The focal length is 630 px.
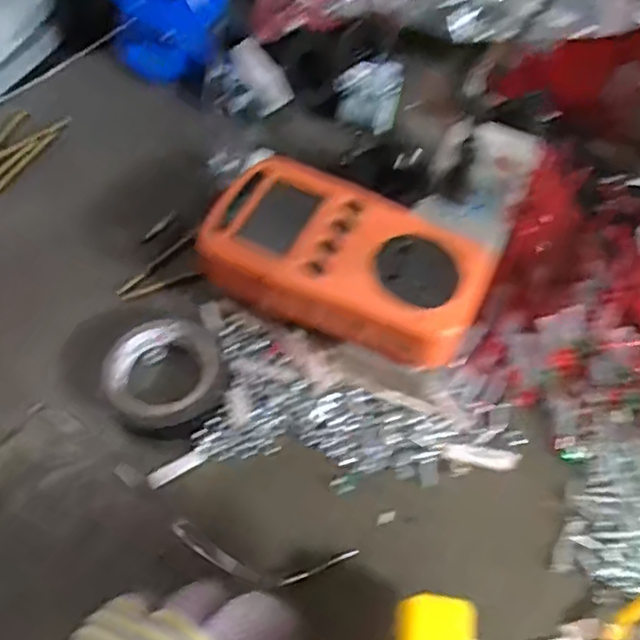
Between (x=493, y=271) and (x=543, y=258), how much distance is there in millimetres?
29

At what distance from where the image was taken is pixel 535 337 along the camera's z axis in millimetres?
321

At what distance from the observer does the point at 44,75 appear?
1.397 feet

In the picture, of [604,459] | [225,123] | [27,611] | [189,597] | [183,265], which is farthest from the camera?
[225,123]

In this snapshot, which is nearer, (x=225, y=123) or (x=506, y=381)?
(x=506, y=381)

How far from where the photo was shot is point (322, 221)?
0.297 m

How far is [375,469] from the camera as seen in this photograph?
0.995 feet

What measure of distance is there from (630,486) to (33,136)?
1.295 feet

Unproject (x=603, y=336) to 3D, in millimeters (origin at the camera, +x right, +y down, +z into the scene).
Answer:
(142, 8, 313)

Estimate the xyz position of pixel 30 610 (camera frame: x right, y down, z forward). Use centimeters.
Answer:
(-12.3, 12.3, 27.0)

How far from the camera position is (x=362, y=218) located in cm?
29.8

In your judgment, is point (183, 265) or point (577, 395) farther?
point (183, 265)

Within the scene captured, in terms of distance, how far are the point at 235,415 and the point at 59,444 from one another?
8.4 cm

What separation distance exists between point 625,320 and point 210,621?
0.783ft

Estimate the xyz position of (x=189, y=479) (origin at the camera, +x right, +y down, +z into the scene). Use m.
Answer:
(-0.062, 0.075, 0.298)

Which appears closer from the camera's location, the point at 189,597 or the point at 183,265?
the point at 189,597

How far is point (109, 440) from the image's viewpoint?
0.999ft

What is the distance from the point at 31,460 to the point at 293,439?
0.122m

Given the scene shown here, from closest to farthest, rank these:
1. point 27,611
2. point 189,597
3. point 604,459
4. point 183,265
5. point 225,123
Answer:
point 189,597, point 27,611, point 604,459, point 183,265, point 225,123

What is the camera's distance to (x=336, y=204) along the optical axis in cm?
30.1

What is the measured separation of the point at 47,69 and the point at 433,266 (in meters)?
0.312

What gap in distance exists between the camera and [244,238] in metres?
0.294

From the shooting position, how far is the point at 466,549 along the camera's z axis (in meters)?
0.289
